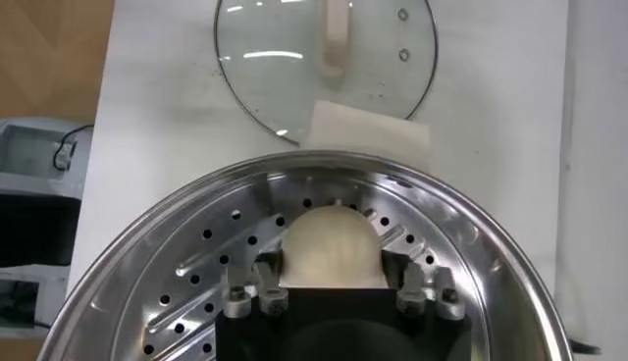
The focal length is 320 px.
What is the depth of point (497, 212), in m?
0.419
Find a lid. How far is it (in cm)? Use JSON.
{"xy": [343, 52], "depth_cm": 36.0}
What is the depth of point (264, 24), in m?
0.398
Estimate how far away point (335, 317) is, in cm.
14.5
